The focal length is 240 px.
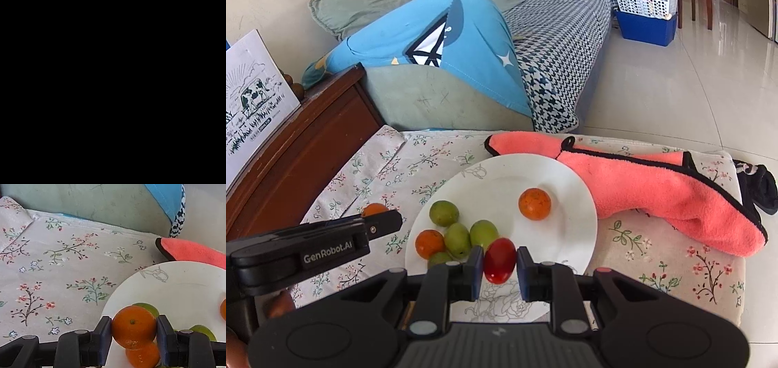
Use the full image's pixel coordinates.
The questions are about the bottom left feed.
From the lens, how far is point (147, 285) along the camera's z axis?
0.911 feet

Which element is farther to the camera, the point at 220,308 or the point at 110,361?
the point at 220,308

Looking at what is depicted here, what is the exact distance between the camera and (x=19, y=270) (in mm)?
304

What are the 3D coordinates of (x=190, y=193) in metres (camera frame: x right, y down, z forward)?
(0.421, -0.451, 1.212)

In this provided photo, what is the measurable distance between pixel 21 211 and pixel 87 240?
0.12 meters

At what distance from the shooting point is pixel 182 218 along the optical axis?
483 mm

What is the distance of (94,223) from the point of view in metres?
0.38

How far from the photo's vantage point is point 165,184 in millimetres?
321

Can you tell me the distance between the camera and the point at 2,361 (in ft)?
0.28

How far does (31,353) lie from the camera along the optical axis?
0.09 meters

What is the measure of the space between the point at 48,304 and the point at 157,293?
127mm

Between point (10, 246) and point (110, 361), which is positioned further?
point (10, 246)

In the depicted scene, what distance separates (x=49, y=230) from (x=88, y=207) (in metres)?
0.07

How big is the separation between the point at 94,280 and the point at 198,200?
1060mm

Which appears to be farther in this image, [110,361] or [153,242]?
[153,242]

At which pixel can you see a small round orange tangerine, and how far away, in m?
[134, 326], 0.138 m

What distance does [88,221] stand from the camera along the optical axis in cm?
38.1

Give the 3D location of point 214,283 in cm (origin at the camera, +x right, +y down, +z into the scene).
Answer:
(12.5, 1.0, 27.9)
